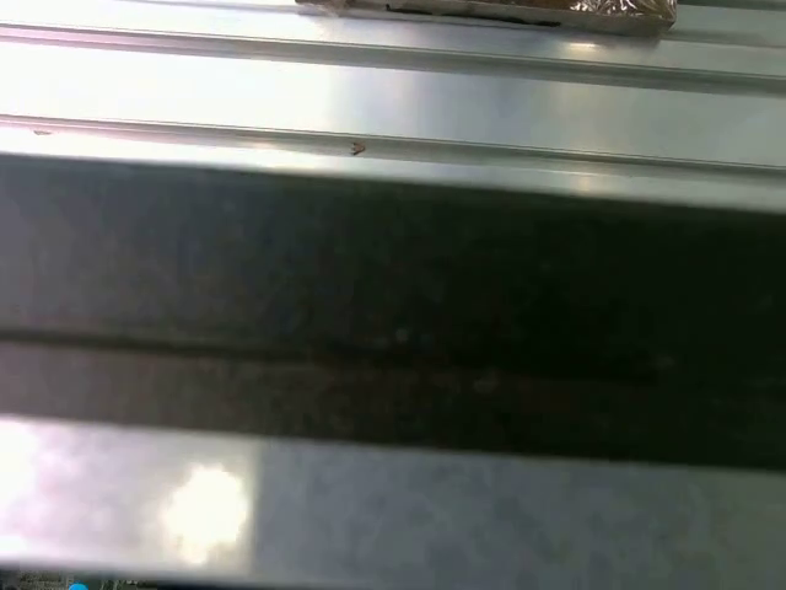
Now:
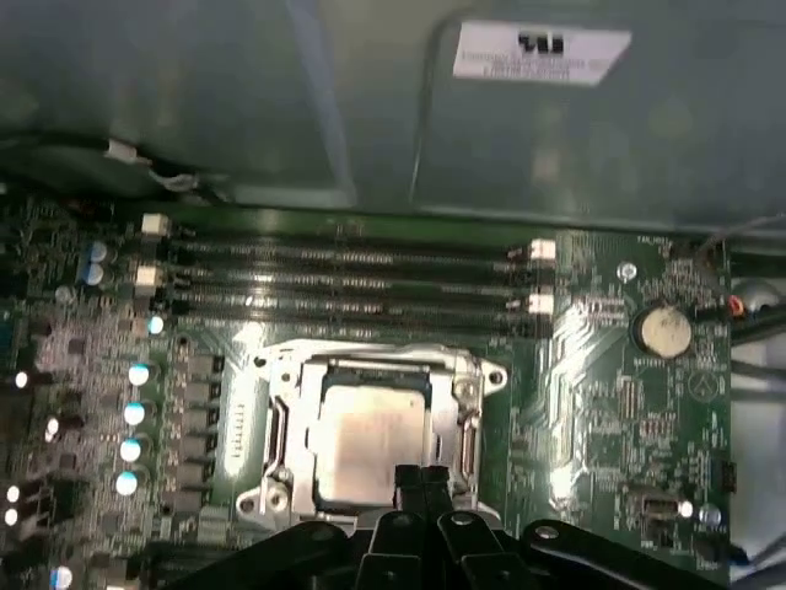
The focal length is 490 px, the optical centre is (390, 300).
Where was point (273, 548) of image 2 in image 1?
on the gripper
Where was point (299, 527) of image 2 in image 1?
on the gripper
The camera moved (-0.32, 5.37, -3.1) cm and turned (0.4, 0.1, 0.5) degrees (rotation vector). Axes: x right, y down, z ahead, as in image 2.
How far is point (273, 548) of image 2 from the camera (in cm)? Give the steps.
Match in image 1: it moves with the camera, so can't triangulate
Depth by eye ≈ 10.1 cm
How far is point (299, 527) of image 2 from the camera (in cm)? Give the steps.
Match in image 1: it moves with the camera, so can't triangulate
Depth by eye ≈ 10.9 cm
